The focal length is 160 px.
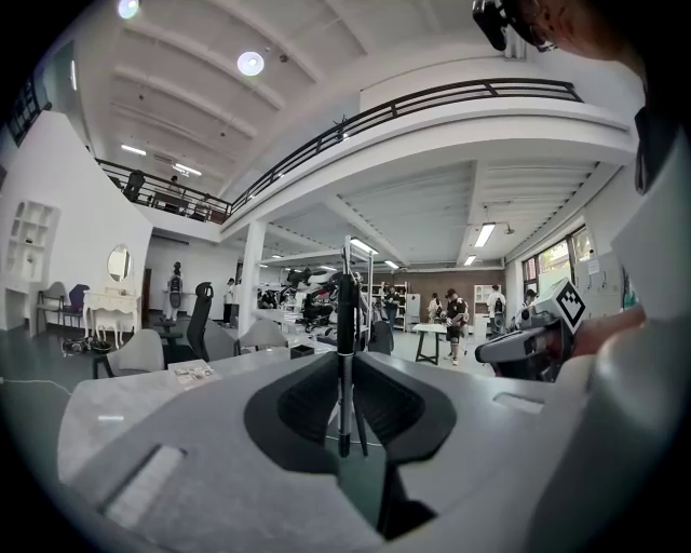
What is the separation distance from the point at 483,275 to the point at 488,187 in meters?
4.25

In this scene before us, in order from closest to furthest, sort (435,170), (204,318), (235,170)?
(204,318) < (435,170) < (235,170)

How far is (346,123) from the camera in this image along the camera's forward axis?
2037 mm

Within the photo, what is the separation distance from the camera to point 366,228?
3.35m

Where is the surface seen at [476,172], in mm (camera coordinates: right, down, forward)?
(1402, -1088, 1291)

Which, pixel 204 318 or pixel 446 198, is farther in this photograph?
pixel 446 198

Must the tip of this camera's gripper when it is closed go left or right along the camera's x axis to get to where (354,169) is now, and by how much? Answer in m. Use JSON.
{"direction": "right", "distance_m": 0.091}

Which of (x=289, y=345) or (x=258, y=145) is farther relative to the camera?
(x=258, y=145)

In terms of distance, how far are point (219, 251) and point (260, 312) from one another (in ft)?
12.86

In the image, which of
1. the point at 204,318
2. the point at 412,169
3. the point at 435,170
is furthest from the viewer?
the point at 435,170

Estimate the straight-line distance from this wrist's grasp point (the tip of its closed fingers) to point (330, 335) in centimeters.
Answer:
156.7

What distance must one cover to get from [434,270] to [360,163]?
5.12m

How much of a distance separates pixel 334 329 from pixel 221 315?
5.49 metres

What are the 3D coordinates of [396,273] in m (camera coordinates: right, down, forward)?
(1.839, 0.000, 5.690)

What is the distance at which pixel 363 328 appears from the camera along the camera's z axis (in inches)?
74.58

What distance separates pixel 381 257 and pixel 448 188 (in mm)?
3185

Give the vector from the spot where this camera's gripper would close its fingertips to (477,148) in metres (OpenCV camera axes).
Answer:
(1.174, -1.177, 0.884)

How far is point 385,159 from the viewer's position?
1.39m

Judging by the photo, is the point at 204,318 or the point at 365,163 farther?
the point at 365,163

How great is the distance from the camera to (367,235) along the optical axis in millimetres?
3699

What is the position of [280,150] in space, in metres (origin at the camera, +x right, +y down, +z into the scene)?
(-1.845, -3.486, 3.775)

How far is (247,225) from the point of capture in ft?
10.01

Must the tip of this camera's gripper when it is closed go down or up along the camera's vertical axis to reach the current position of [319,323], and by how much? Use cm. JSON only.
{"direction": "down", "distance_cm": 53.0}

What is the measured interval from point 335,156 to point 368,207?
4.227 feet

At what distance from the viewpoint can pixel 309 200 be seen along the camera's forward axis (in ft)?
7.03

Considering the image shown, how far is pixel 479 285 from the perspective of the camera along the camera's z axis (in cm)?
476.0

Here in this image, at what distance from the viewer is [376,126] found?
1371 mm
